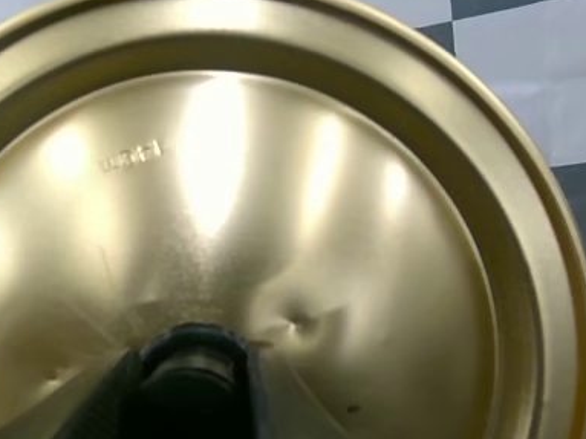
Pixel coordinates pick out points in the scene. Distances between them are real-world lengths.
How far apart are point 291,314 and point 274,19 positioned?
71 millimetres

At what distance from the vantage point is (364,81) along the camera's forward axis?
0.481 feet

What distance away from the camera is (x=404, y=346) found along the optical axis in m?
0.146

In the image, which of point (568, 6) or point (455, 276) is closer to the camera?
point (455, 276)

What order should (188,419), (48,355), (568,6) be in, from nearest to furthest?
(188,419) → (48,355) → (568,6)

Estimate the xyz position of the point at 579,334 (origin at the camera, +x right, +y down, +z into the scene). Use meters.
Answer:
(0.068, 0.028, 0.146)

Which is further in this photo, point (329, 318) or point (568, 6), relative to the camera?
point (568, 6)

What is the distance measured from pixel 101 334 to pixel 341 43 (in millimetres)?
91

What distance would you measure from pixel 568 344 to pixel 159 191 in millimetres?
105

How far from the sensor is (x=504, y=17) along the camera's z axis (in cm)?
53.5

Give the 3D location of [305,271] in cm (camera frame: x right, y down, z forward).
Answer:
(0.3, 1.3, 14.4)

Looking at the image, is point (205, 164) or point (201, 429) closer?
point (201, 429)

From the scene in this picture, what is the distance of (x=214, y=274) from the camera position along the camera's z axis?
5.58 inches

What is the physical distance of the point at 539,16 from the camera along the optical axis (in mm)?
534

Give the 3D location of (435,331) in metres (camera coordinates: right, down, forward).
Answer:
(0.035, 0.027, 0.148)

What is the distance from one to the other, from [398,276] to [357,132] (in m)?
0.037

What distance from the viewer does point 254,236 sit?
0.469 ft

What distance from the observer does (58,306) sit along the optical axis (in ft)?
0.461

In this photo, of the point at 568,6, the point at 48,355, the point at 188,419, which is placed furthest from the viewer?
the point at 568,6

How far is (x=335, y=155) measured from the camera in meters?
0.147

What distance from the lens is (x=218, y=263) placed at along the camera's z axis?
0.466ft

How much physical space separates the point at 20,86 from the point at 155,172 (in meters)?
0.039

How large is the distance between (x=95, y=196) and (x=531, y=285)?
10.8cm
